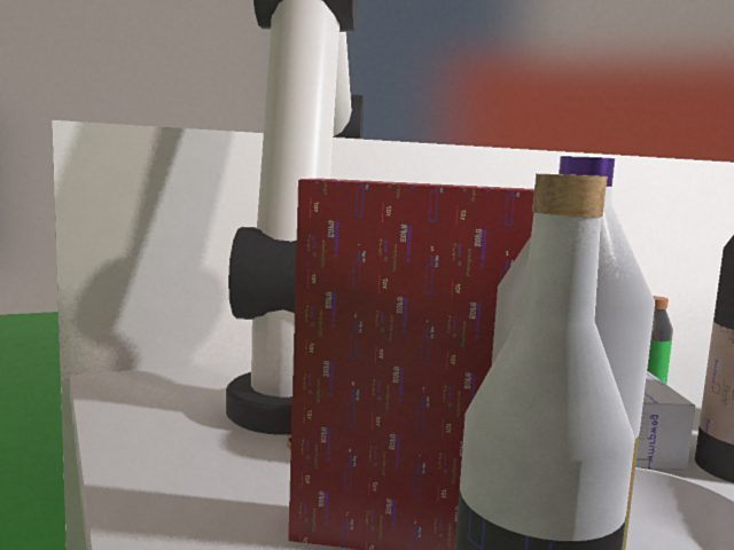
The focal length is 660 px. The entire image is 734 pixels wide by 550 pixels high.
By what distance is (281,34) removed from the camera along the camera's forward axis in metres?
0.770

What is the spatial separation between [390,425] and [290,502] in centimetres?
10.5

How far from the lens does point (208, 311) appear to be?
96.8cm

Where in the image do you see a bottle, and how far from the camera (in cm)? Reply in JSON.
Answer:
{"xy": [551, 400], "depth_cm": 27.8}

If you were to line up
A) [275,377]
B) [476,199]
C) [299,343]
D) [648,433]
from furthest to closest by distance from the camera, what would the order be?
[275,377] > [648,433] > [299,343] > [476,199]

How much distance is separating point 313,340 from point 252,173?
51.6cm

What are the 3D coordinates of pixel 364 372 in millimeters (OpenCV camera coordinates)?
(-2, 74, 501)

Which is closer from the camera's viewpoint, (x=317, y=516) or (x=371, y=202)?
(x=371, y=202)

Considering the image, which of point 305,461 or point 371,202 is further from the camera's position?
point 305,461

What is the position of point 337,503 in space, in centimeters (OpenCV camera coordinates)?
(-2.3, 18.0, 52.1)

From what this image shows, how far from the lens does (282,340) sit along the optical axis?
745mm

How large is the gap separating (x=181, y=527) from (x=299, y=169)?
1.286ft

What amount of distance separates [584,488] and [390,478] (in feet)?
0.843

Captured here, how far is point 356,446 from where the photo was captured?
20.12 inches

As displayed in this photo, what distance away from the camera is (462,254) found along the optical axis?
1.563 feet

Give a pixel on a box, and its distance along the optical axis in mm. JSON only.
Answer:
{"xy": [391, 353], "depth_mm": 495}

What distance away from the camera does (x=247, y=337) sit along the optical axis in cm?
100.1

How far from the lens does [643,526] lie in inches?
22.51

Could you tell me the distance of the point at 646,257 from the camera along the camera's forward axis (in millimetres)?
1340
